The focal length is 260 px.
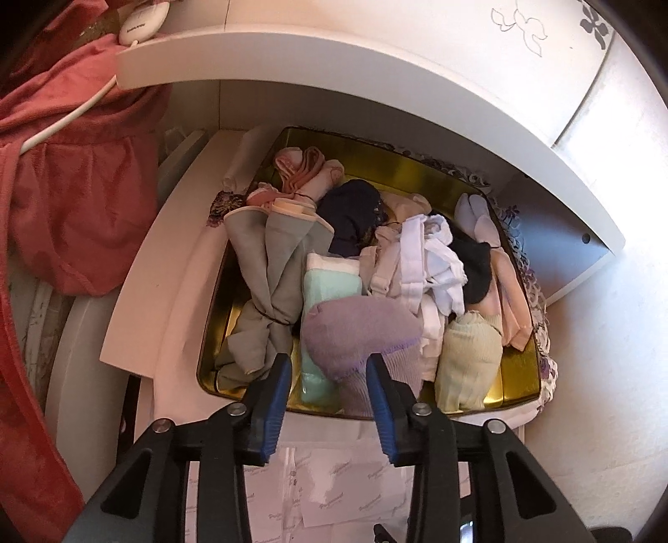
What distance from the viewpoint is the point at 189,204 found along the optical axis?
0.735 feet

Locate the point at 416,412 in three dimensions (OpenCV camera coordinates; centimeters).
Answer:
(2.8, 4.0, 7.2)

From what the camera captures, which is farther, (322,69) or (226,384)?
(226,384)

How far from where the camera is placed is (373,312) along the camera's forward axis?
0.473 ft

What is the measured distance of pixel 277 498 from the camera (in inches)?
7.95

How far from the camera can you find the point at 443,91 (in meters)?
0.10

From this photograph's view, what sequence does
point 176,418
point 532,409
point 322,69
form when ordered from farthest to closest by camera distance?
point 532,409 > point 176,418 > point 322,69

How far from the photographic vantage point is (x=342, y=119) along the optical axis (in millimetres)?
313

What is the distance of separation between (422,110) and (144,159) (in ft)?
0.76

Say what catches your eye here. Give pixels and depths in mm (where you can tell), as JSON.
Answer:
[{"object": "purple sock", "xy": [358, 329], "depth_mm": 139}, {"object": "pale green roll", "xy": [467, 363], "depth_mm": 157}, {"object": "gold tin tray", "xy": [518, 384], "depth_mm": 195}, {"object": "red cloth", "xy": [70, 200]}, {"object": "grey knotted cloth", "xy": [267, 275], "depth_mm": 164}, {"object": "white shelf board", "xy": [334, 70], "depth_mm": 98}]

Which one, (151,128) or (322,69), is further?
(151,128)

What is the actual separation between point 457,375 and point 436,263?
8.1 cm

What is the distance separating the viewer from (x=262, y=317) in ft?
0.54

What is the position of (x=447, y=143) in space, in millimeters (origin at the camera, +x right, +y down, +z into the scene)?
(183, -224, 320)

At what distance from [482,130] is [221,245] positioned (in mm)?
203

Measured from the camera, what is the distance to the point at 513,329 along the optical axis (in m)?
0.19

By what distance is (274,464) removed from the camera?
22.1 cm

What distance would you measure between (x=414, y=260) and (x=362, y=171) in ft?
0.66
